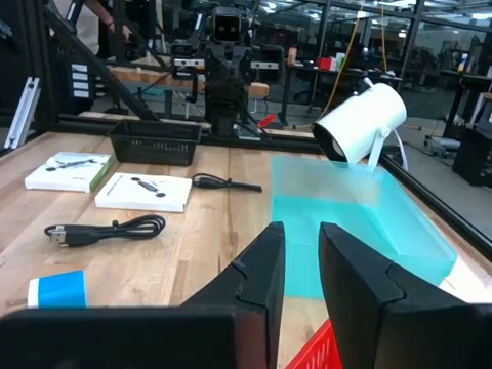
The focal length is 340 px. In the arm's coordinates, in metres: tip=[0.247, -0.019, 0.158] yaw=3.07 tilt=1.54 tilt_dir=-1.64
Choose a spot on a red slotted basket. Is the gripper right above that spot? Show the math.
Red slotted basket: pixel (317, 349)
Going straight down, the gripper lands: below the image
Gap right in the image ≈ 0.026 m
Gap up in the image ≈ 0.064 m
Image right, in the arm's axes = (cos(yaw), sin(yaw)) = (cos(3.07), sin(3.07)) = (-0.997, 0.072)
Image up, in the arm's axes = (-sin(yaw), cos(yaw)) = (-0.072, -0.997)
Move = gap right × image right + gap up × image up = 0.026 × (-0.997, 0.072) + 0.064 × (-0.072, -0.997) = (-0.031, -0.062) m
Goal = tip + move = (0.247, -0.019) + (-0.031, -0.062) = (0.216, -0.081) m
Length of the move = √((-0.031)² + (-0.062)²) = 0.069 m
Lined up (within 0.02 m)? 0.069 ≥ 0.02, so no
